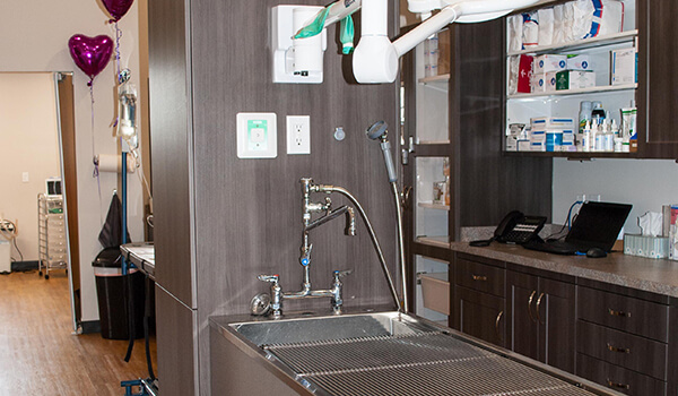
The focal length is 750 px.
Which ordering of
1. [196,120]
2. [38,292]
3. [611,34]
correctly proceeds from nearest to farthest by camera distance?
[196,120]
[611,34]
[38,292]

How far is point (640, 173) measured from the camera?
12.8 ft

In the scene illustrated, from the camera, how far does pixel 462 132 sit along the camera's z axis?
4.31 m

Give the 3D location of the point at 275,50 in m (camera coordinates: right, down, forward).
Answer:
(-0.20, -0.46, 2.38)

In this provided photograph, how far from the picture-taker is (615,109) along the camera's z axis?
12.9 ft

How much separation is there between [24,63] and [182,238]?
12.6 ft

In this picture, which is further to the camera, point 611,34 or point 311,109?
point 611,34

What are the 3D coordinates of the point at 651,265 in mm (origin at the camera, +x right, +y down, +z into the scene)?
(1405, 302, 3391)

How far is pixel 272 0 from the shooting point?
2.39 m

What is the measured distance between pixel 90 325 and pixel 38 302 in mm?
1648

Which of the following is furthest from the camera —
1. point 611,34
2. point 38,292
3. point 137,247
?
point 38,292

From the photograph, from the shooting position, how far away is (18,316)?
21.9 feet

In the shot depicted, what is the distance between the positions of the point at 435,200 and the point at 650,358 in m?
2.01

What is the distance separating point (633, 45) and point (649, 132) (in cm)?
54

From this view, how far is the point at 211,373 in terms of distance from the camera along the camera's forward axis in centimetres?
240

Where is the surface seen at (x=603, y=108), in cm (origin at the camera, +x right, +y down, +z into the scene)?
(140, -48, 399)

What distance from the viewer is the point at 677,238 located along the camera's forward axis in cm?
345

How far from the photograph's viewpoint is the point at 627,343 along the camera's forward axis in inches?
123

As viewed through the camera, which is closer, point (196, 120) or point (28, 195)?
point (196, 120)

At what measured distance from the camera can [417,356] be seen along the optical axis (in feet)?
6.29

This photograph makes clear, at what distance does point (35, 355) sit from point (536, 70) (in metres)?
3.86

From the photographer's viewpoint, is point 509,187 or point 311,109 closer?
point 311,109

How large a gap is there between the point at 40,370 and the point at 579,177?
3604 mm
